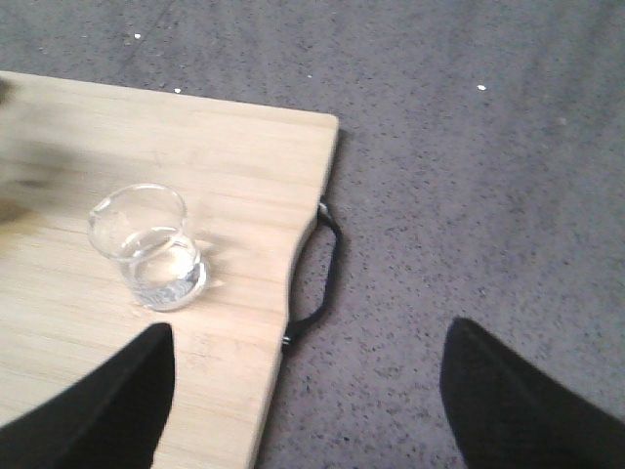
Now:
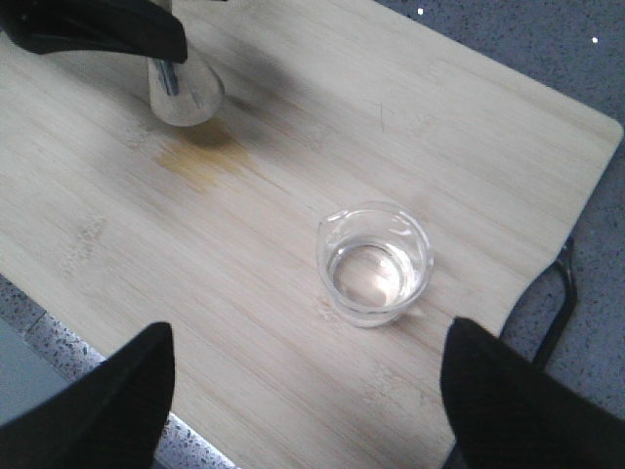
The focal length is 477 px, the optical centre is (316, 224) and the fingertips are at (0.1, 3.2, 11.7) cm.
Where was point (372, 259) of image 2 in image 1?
[167, 254]
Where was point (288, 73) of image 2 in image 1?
[71, 151]
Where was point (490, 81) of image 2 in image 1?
[235, 115]
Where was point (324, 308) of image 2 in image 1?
[137, 309]
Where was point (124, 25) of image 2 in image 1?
out of view
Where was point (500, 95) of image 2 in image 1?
[245, 121]
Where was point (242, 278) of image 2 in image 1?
[55, 312]
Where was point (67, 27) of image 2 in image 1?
out of view
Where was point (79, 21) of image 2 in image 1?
out of view
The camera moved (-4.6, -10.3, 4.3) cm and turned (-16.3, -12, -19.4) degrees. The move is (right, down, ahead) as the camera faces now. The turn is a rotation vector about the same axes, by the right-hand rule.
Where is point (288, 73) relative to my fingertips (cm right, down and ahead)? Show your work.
Same point in image 1: (71, 151)
Lens distortion: small
Corrected for the turn = (71, 151) rotated by (16.3, 12, 19.4) degrees = (228, -51)
Disparity in y = -51 - 73 = -124 px
Pixels from centre = -51 - 224 = -275 px
Depth = (focal length × move down - pixels from centre × move ahead) / disparity = (477 × (-10.3) - (-275) × 4.3) / (-124) = (-4913.1 - (-1182.5)) / (-124) = -3730.6 / (-124) = 30.1 cm
Right of the camera = (x - centre x) × depth / focal length = (288 - 316) × 30.1 / 477 = -1.8 cm
Down from the camera = (y - centre y) × depth / focal length = (73 - 224) × 30.1 / 477 = -9.5 cm
Offset = (right, down, depth) - fingertips = (-1.8, -9.5, 30.1) - (0.1, 3.2, 11.7) = (-1.9, -12.7, 18.4) cm
If I closed now, would that point be between the fingertips? no
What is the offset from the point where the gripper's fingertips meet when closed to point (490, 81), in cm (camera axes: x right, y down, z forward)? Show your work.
Same point in image 1: (235, 115)
Lens distortion: small
Corrected for the turn = (235, 115) rotated by (16.3, 12, 19.4) degrees = (401, -45)
Disparity in y = -45 - 81 = -126 px
Pixels from centre = -45 - 224 = -269 px
Depth = (focal length × move down - pixels from centre × move ahead) / disparity = (477 × (-10.3) - (-269) × 4.3) / (-126) = (-4913.1 - (-1156.7)) / (-126) = -3756.4 / (-126) = 29.8 cm
Right of the camera ≈ 10.8 cm
Down from the camera ≈ -8.8 cm
Offset = (right, down, depth) - fingertips = (10.8, -8.8, 29.8) - (0.1, 3.2, 11.7) = (10.7, -12.0, 18.1) cm
If I closed now, would that point be between the fingertips? no
